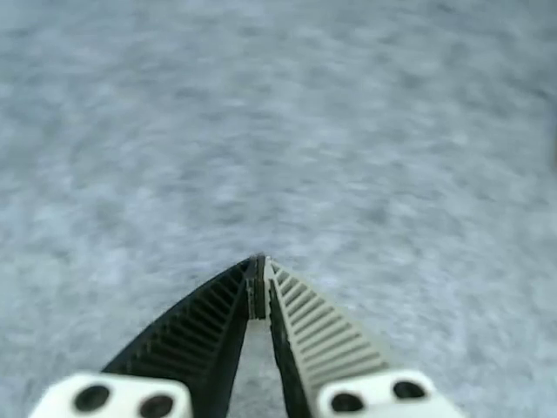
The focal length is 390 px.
Question: What's the camera depth reading for pixel (x=479, y=374)? Measure in mm.
Answer: about 133 mm

Question: Find the distance between pixel (x=273, y=226) and the camera. Measure in mm.
Answer: about 109 mm

Question: How far is pixel (x=403, y=225) to pixel (x=486, y=350)? Measure in mm.
Answer: about 57 mm

Question: Depth to pixel (x=489, y=327), please. Measure in mm.
Answer: about 126 mm

Question: Would you say pixel (x=486, y=350) is behind pixel (x=130, y=393), depth-wise, from the camera's view?
Answer: yes

Question: What's the camera depth reading for pixel (x=403, y=225)? Measure in mm.
Answer: about 111 mm

Question: What is the depth value of pixel (x=37, y=219)? Measure in mm.
Answer: about 112 mm

